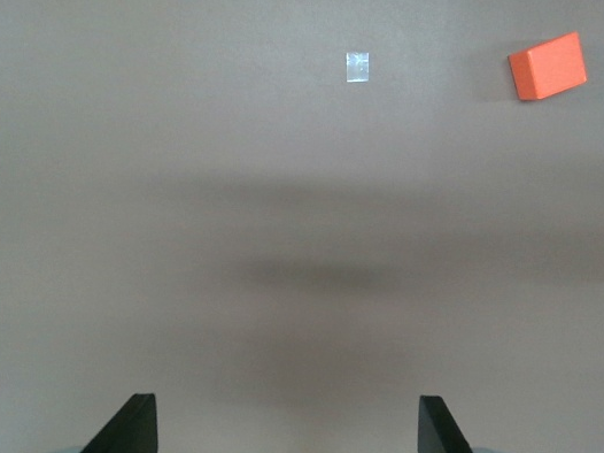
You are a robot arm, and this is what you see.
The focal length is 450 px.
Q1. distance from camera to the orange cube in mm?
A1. 428 mm

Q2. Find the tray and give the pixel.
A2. Not in view

